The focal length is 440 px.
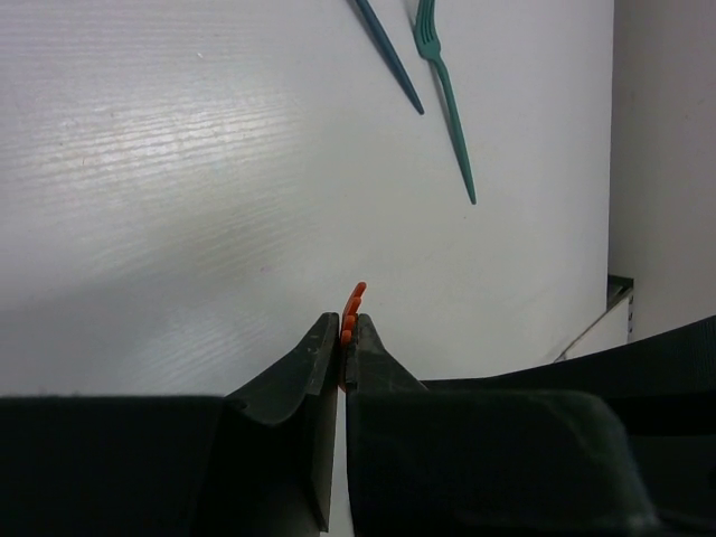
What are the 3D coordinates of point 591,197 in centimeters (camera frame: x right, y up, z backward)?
(30.5, 9.6, -55.3)

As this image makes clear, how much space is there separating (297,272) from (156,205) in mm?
96

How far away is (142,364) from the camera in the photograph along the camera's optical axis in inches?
9.20

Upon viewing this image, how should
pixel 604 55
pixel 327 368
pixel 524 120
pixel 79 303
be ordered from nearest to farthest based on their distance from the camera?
pixel 327 368 < pixel 79 303 < pixel 524 120 < pixel 604 55

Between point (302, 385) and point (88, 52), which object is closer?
point (302, 385)

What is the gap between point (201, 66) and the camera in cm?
22.8

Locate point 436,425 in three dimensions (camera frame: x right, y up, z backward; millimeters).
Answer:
(6, -11, -31)

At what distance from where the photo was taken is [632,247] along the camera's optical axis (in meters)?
0.64

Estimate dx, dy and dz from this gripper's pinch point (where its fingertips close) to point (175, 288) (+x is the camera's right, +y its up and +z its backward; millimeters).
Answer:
(-95, 7, -89)

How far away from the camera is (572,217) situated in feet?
1.73

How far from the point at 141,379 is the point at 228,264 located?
0.259 ft

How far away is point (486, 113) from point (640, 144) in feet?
1.13

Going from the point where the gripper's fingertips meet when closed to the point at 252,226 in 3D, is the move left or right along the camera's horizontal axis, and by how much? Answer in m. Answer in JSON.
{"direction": "left", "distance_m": 0.057}

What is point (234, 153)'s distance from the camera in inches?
9.72

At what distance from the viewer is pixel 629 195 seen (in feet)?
2.03

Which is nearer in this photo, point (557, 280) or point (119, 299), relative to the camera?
point (119, 299)

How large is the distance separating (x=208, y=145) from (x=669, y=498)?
0.24 metres

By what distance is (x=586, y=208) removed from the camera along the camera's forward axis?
55.1cm

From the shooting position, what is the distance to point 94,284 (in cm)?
21.3

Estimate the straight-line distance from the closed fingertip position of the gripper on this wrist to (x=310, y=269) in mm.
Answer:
147

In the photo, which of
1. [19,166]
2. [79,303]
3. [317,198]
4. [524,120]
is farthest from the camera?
[524,120]

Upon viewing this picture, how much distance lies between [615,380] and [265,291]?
0.20m

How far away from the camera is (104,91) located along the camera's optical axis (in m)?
0.20

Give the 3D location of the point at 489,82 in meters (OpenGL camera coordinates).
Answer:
(0.118, 0.169, -0.381)

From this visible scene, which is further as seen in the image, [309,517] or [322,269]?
[322,269]

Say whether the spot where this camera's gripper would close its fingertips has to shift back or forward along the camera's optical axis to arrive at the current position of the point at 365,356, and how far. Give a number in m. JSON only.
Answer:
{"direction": "back", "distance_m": 0.049}

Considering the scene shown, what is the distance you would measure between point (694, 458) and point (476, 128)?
0.33 meters
